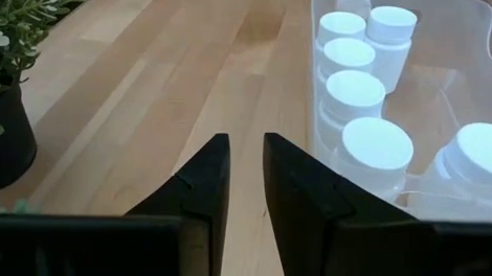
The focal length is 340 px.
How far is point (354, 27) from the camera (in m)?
0.27
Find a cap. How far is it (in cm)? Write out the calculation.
Location: (393, 20)
Edge pixels: (369, 24), (416, 24)
Span in the image = 416 - 369 = 47 px
Real span ≈ 3.6 cm
Depth = focal length * real span / span in the image = 340 * 3.6 / 47 = 26.0 cm
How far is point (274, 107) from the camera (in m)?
0.31
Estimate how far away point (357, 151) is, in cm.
17.9
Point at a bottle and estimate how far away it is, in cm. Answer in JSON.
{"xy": [481, 173], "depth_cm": 16.9}
